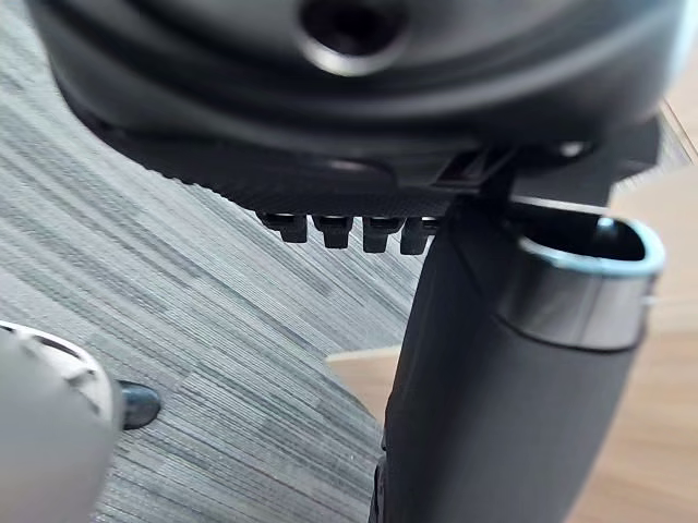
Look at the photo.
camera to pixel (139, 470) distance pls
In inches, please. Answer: 19.0
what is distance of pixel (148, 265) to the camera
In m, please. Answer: 0.542
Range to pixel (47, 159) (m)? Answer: 0.503
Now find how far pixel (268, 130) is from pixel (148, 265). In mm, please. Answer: 605
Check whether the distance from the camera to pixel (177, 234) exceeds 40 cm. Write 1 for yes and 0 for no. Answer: 1
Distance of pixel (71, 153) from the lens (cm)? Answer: 52.1
